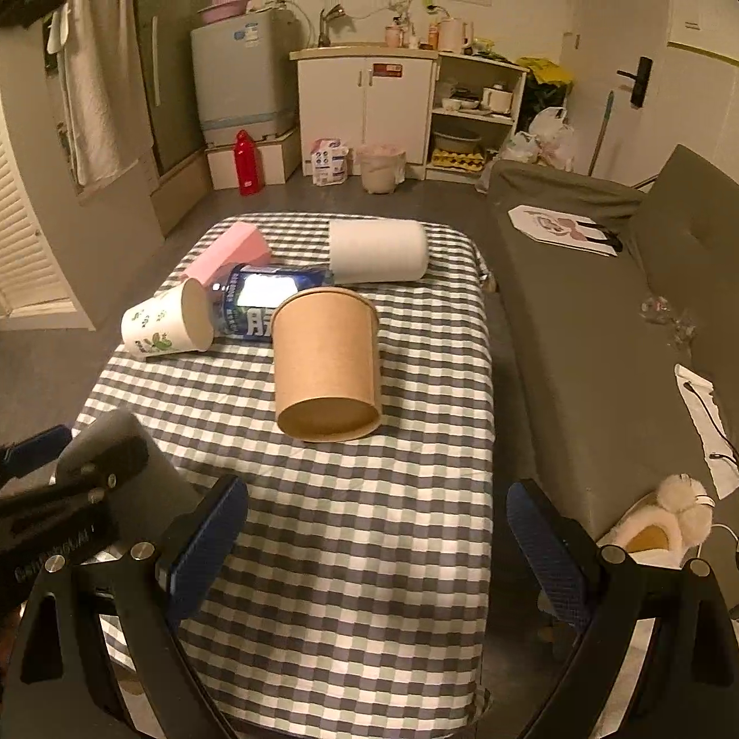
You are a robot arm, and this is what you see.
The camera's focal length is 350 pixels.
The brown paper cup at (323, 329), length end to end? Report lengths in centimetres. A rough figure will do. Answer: Approx. 12 centimetres
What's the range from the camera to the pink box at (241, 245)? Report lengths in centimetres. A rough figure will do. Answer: Approx. 34 centimetres
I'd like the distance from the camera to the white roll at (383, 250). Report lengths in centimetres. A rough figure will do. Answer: Approx. 34 centimetres
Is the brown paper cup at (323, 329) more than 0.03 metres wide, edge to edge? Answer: Yes
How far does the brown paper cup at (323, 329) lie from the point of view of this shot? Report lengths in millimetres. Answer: Approx. 233 millimetres
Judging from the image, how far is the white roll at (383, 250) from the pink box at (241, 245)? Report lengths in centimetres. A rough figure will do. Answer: Approx. 16 centimetres
